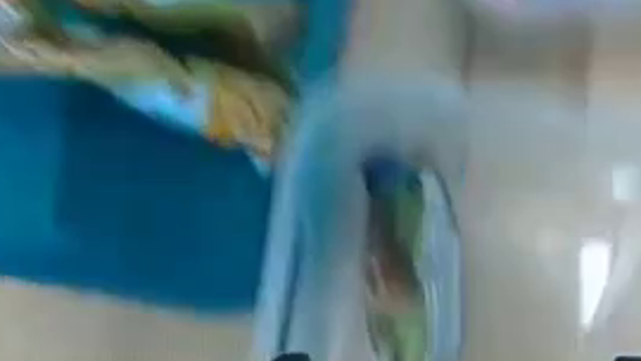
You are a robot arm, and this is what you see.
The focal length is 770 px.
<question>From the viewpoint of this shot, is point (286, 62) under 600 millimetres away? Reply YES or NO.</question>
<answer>YES</answer>
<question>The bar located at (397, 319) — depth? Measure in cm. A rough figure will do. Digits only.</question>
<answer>26</answer>
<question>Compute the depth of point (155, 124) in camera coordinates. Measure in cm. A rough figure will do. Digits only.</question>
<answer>31</answer>
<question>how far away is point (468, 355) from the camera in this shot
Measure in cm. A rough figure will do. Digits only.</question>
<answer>28</answer>
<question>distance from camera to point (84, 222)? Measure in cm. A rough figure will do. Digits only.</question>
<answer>31</answer>
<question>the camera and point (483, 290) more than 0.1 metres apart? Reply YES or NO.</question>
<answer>YES</answer>
